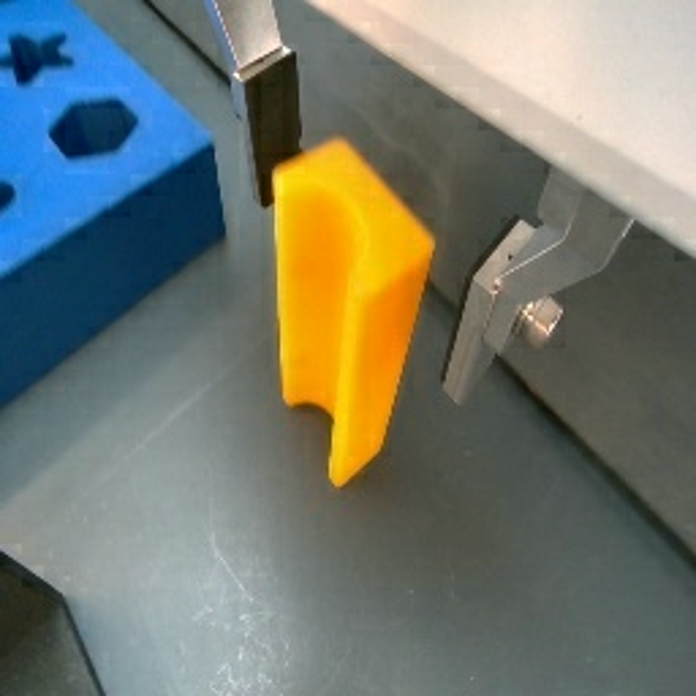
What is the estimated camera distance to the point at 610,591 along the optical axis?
0.18m

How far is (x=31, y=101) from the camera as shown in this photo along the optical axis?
0.735ft

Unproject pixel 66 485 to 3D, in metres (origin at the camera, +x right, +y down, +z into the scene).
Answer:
(-0.121, 0.046, 0.185)

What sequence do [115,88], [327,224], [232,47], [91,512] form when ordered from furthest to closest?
[115,88]
[91,512]
[327,224]
[232,47]

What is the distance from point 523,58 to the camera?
0.226 feet

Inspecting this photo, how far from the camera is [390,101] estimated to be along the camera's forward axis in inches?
10.20

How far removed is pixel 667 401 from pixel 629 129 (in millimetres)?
171

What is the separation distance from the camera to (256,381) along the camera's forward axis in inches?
8.55

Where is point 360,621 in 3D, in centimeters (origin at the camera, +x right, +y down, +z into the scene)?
(0.8, 8.3, 17.1)

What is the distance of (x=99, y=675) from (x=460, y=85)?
18.6cm

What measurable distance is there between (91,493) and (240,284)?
110 mm

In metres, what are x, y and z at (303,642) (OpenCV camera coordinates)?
(-0.014, 0.087, 0.166)

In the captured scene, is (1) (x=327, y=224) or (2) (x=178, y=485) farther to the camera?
(2) (x=178, y=485)

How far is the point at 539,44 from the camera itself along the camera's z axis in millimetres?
66

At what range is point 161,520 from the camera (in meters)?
0.18

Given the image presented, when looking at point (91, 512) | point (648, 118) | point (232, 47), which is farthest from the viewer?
point (91, 512)

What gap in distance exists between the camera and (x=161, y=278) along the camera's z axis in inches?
9.43

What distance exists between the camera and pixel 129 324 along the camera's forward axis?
22.6cm

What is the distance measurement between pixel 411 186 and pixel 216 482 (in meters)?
0.17

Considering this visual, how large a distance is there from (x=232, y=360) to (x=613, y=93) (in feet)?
0.62

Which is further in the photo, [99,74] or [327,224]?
[99,74]

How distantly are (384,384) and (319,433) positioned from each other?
5.9 cm

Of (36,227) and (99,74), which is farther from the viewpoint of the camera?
(99,74)
